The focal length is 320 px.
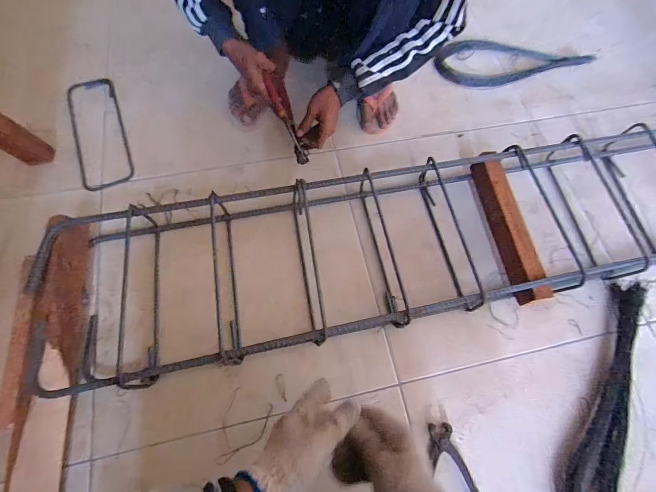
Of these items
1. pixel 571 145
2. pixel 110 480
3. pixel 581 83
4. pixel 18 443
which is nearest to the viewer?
pixel 18 443

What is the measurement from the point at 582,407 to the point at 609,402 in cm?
4.0

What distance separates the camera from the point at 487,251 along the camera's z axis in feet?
2.00

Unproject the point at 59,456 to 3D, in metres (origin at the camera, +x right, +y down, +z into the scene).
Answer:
(-0.379, 0.297, 0.450)

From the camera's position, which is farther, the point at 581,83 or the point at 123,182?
the point at 581,83

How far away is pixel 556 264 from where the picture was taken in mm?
609

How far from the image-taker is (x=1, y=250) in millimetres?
562

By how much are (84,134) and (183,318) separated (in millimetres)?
465

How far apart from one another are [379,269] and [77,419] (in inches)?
21.18

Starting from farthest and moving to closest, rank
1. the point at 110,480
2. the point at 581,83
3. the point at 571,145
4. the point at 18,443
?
1. the point at 581,83
2. the point at 571,145
3. the point at 110,480
4. the point at 18,443

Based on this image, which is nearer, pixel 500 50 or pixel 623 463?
pixel 623 463

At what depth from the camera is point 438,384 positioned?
53.1 cm

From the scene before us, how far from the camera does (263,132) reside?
706 mm

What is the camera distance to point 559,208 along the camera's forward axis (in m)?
0.65

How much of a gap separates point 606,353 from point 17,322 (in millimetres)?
930

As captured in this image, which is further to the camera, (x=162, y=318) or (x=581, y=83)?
(x=581, y=83)

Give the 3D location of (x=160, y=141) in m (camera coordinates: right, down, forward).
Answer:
(-0.358, -0.224, 0.681)

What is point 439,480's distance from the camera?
0.47 meters

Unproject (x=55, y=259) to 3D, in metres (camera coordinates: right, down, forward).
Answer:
(-0.429, 0.021, 0.502)

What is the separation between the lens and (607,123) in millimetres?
710

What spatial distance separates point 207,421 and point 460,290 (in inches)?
18.74

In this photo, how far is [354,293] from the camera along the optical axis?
0.59 metres

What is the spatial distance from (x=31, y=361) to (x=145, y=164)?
0.39 meters
